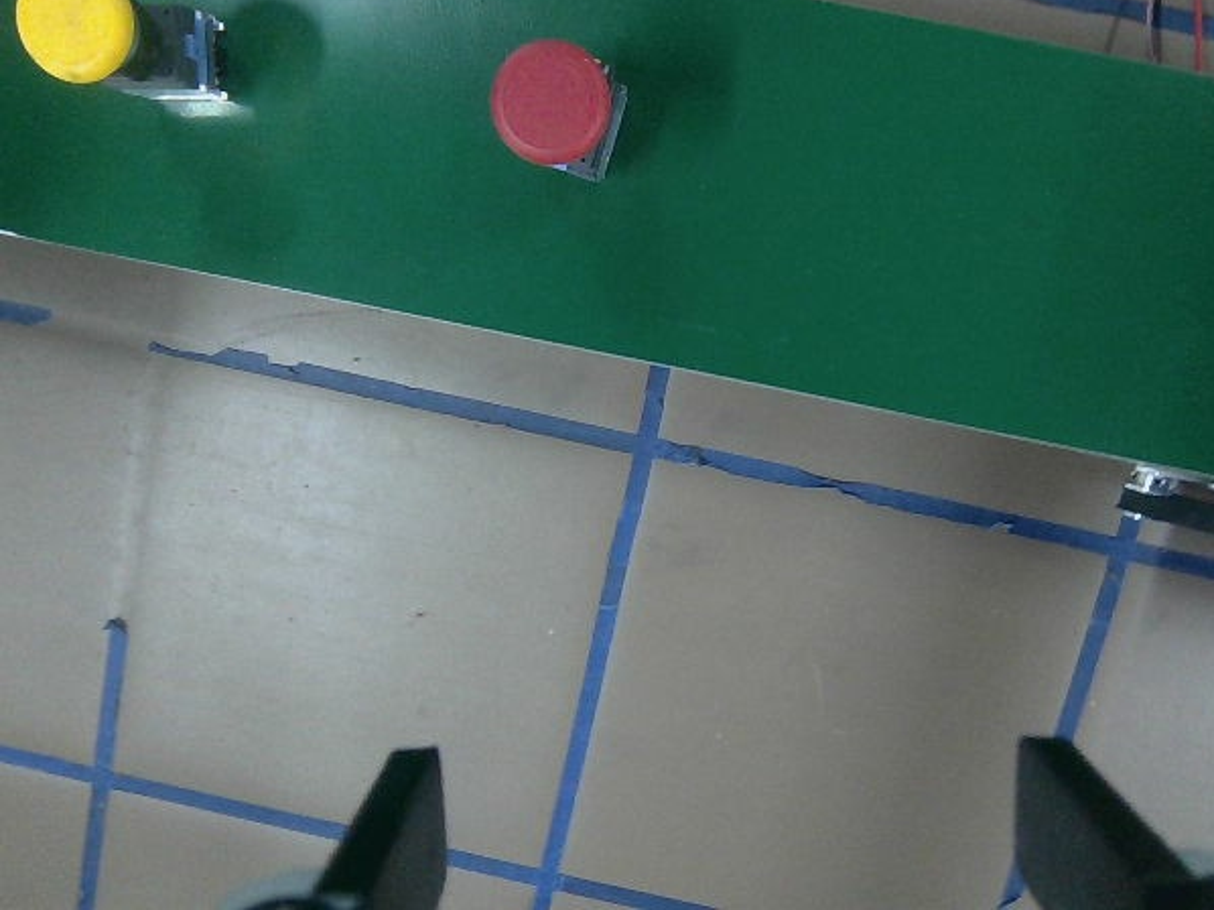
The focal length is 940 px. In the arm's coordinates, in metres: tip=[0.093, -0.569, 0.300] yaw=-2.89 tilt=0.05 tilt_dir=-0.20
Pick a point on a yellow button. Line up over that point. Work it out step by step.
Yellow button: at (78, 19)
Where the gripper would land: (707, 485)
Offset right in the image ≈ -0.204 m
Offset up in the image ≈ 0.182 m
Image right, in the arm's axes = (cos(yaw), sin(yaw)) = (cos(-2.89), sin(-2.89)) = (-0.969, -0.249)
Image up, in the arm's axes = (-sin(yaw), cos(yaw)) = (0.249, -0.969)
Move = offset right · image right + offset up · image up = -0.204 · (-0.969, -0.249) + 0.182 · (0.249, -0.969) = (0.243, -0.126) m
Target = tip + move = (0.093, -0.569) + (0.243, -0.126) = (0.336, -0.695) m
Length of the move = √(0.243² + (-0.126)²) = 0.274 m
Lined up before the move (within 0.02 m)? 0.274 ≥ 0.02, so no
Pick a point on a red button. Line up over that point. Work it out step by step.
Red button: at (549, 102)
Where the gripper would land: (707, 485)
Offset right in the image ≈ -0.050 m
Offset up in the image ≈ 0.149 m
Image right, in the arm's axes = (cos(yaw), sin(yaw)) = (cos(-2.89), sin(-2.89)) = (-0.969, -0.249)
Image up, in the arm's axes = (-sin(yaw), cos(yaw)) = (0.249, -0.969)
Move = offset right · image right + offset up · image up = -0.050 · (-0.969, -0.249) + 0.149 · (0.249, -0.969) = (0.086, -0.132) m
Target = tip + move = (0.093, -0.569) + (0.086, -0.132) = (0.179, -0.701) m
Length of the move = √(0.086² + (-0.132)²) = 0.158 m
Lined up before the move (within 0.02 m)? 0.158 ≥ 0.02, so no
